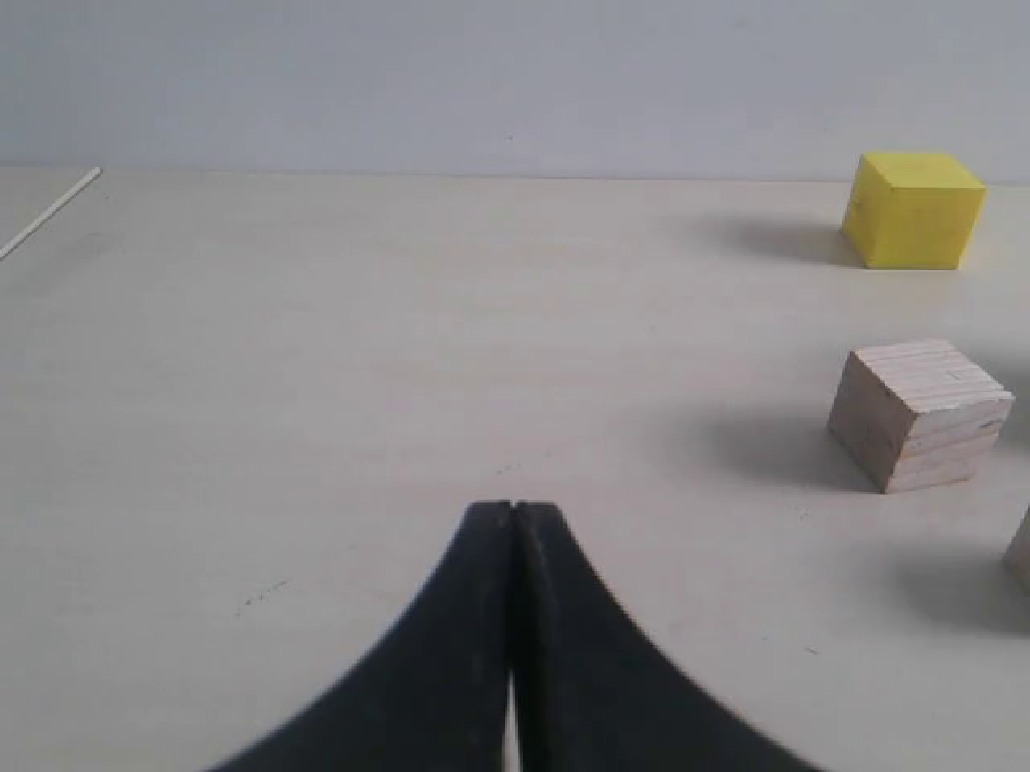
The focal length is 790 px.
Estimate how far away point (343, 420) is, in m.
0.410
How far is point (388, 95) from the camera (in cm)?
62.9
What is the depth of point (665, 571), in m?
0.331
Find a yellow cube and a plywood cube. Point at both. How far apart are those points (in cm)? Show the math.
Yellow cube: pixel (913, 208), depth ≈ 51.0 cm
Plywood cube: pixel (918, 414), depth ≈ 34.0 cm
Difference across the image ≈ 14.4 cm
Depth difference = 51.0 - 34.0 = 17.0 cm
Total distance = √(difference across the image² + depth difference²) = √(14.4² + 17.0²) = 22.3 cm
